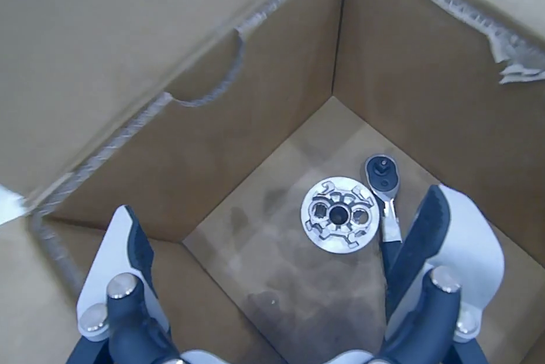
Between saying the cardboard box located at x=182, y=46 is on the photo's right and saying it is on the photo's left, which is accurate, the second or the first?
A: the first B: the second
B
Pulling the cardboard box located at x=182, y=46 toward the side edge of the photo it's farthest from: left or right?
A: right B: left
A
